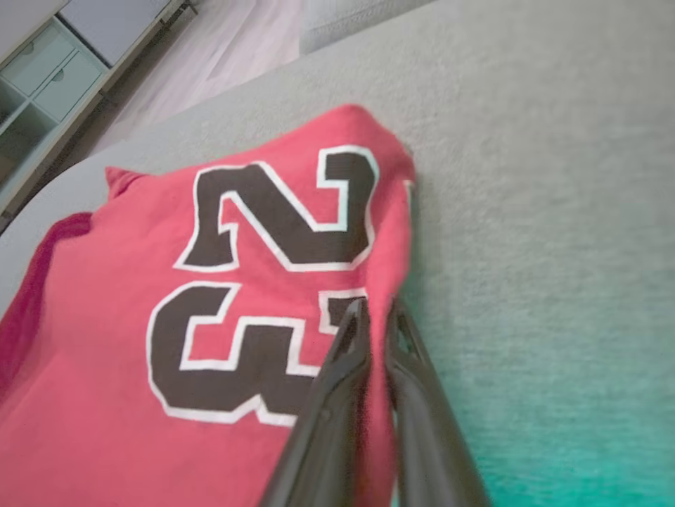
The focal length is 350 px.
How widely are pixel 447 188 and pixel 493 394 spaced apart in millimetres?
77

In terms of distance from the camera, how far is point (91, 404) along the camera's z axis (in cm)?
12.7

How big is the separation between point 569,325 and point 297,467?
0.260ft

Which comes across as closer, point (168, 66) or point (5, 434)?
point (5, 434)

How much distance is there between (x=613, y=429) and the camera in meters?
0.072

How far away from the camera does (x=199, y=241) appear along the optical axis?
0.418 feet

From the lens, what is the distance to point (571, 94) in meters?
0.130

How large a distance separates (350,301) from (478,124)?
0.099 meters

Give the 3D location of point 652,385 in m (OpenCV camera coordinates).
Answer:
(0.076, 0.032, 0.073)

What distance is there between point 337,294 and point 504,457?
0.061 meters

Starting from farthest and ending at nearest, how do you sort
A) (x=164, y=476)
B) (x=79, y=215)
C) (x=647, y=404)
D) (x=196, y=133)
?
(x=196, y=133) > (x=79, y=215) > (x=164, y=476) > (x=647, y=404)

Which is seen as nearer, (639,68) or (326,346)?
(326,346)

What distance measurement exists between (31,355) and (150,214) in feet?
0.298

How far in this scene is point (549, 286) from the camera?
0.096 m

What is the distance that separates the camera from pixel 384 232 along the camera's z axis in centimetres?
10.7

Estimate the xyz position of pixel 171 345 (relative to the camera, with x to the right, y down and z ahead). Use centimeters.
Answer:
(-4.9, 2.7, 10.5)

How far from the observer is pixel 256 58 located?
1.503 m

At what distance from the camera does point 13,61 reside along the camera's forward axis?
5.520ft

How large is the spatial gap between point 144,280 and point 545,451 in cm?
13.7

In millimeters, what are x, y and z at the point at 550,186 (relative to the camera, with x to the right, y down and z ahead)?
(72, -23, 112)

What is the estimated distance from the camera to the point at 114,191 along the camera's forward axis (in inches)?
7.76

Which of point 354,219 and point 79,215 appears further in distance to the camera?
point 79,215

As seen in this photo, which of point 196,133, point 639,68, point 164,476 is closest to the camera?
point 164,476
